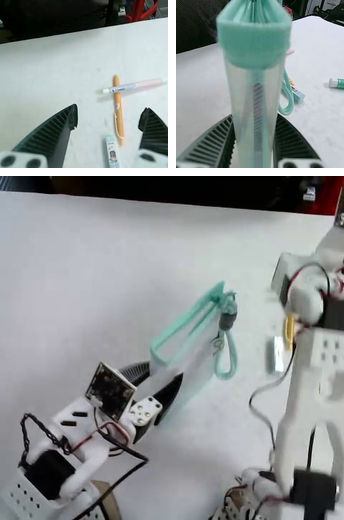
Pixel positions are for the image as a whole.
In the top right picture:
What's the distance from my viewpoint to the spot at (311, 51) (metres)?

0.489 metres.

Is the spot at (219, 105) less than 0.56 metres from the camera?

Yes.

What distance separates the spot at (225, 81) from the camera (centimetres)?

36.2 centimetres.

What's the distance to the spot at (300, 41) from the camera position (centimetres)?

54.3 centimetres.

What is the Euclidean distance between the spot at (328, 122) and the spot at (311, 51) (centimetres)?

26.1 centimetres.

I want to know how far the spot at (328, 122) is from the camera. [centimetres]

28.9 centimetres.

